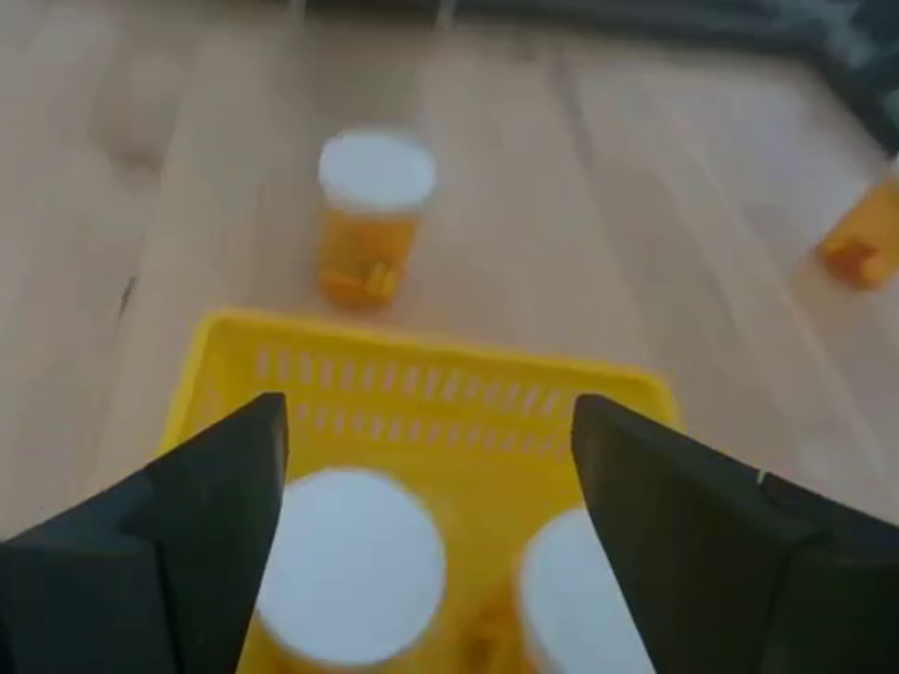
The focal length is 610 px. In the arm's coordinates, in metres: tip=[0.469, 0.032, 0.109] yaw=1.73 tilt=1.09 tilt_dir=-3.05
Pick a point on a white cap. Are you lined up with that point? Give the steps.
White cap: at (349, 596)
Spot straight below the gripper: (390, 542)
Error right in the image ≈ -0.009 m
Error up in the image ≈ -0.013 m
Image right, in the arm's axes = (cos(yaw), sin(yaw)) = (cos(1.73), sin(1.73)) = (-0.159, 0.987)
Image up, in the arm's axes = (-sin(yaw), cos(yaw)) = (-0.987, -0.159)
Move = error right × image right + error up × image up = -0.009 × (-0.159, 0.987) + (-0.013) × (-0.987, -0.159) = (0.014, -0.007) m
Target = tip + move = (0.469, 0.032) + (0.014, -0.007) = (0.483, 0.025) m
Length of the move = √(0.014² + (-0.007)²) = 0.016 m
Lined up (within 0.02 m)? 0.016 < 0.02, so yes
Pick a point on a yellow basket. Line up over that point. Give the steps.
Yellow basket: at (444, 414)
Spot straight below the gripper: (390, 542)
Error right in the image ≈ 0.026 m
Error up in the image ≈ 0.064 m
Image right, in the arm's axes = (cos(yaw), sin(yaw)) = (cos(1.73), sin(1.73)) = (-0.159, 0.987)
Image up, in the arm's axes = (-sin(yaw), cos(yaw)) = (-0.987, -0.159)
Move = error right × image right + error up × image up = 0.026 × (-0.159, 0.987) + 0.064 × (-0.987, -0.159) = (-0.067, 0.015) m
Target = tip + move = (0.469, 0.032) + (-0.067, 0.015) = (0.402, 0.047) m
Length of the move = √((-0.067)² + 0.015²) = 0.069 m
Lined up already (within 0.02 m)? 0.069 ≥ 0.02, so no
